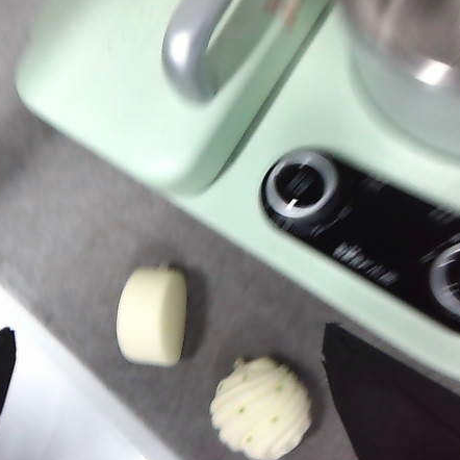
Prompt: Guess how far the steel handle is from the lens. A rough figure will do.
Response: ~0.22 m

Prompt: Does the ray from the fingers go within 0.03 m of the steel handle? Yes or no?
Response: no

